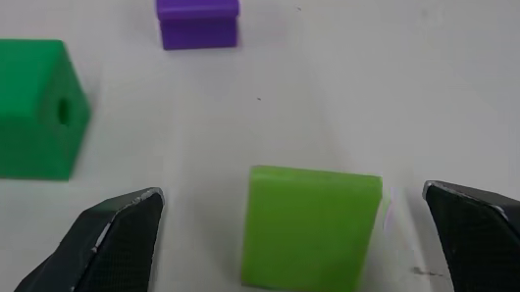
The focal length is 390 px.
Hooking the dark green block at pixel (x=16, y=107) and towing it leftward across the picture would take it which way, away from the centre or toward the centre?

away from the centre

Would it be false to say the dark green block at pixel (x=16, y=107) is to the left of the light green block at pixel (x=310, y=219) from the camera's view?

no

